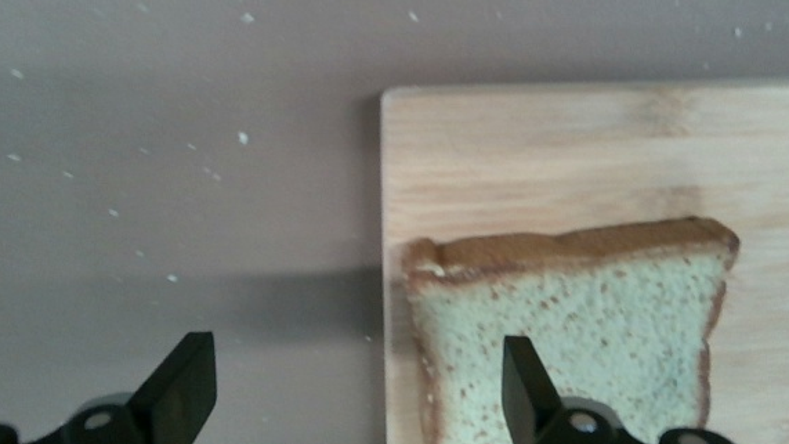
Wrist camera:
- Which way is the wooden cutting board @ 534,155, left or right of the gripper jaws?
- That's right.
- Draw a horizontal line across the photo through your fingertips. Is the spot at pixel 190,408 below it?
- Yes.
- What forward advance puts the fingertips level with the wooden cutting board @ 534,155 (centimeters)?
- Approx. 2.7 centimeters.
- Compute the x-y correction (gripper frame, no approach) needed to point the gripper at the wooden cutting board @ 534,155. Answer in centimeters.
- Shift 5.8 centimeters right and 5.7 centimeters up.
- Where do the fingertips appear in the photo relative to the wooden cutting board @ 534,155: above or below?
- In the photo, the fingertips are below the wooden cutting board @ 534,155.
